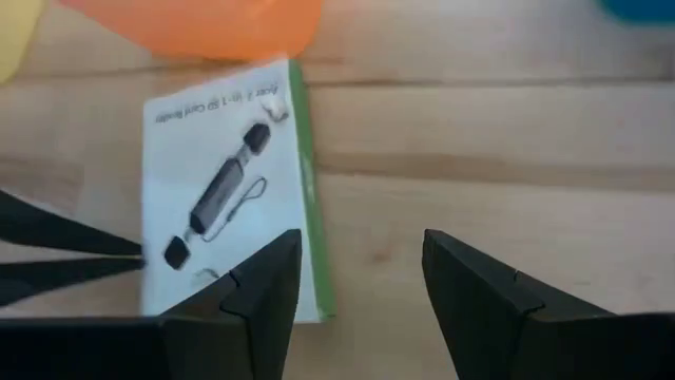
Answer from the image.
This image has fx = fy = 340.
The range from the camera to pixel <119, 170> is 194 mm.
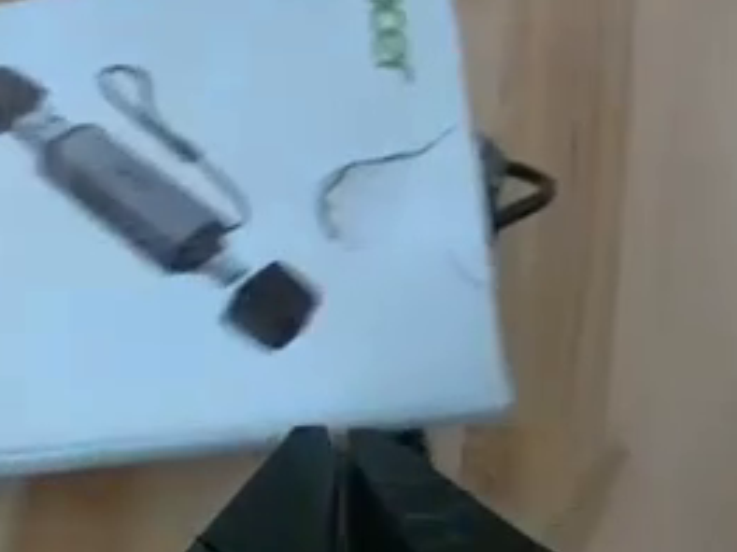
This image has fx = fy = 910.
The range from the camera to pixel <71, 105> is 160 mm.
